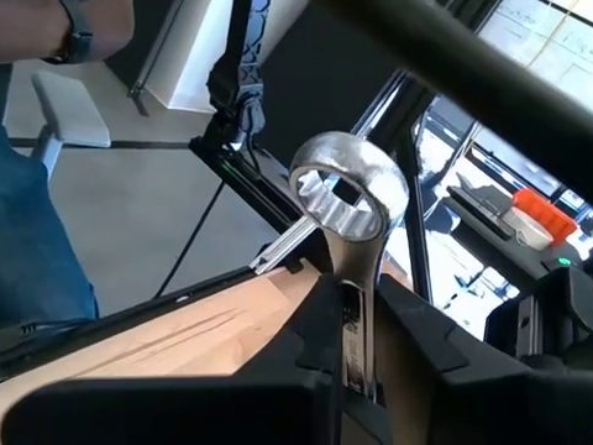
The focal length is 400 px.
Question: Is the surface at x=62, y=59 nearer than 0.2 m to the camera or not? Answer yes or no.
Answer: No.

Question: I wonder if the surface at x=100, y=87 is further away from the camera than the surface at x=38, y=309. Answer yes or no.
Answer: Yes.

Question: What's the camera depth reading for the surface at x=158, y=97? I need it in metres.
Answer: 2.81 m.

Question: Camera distance of the surface at x=99, y=245? I need it in metres.
Answer: 1.61 m.

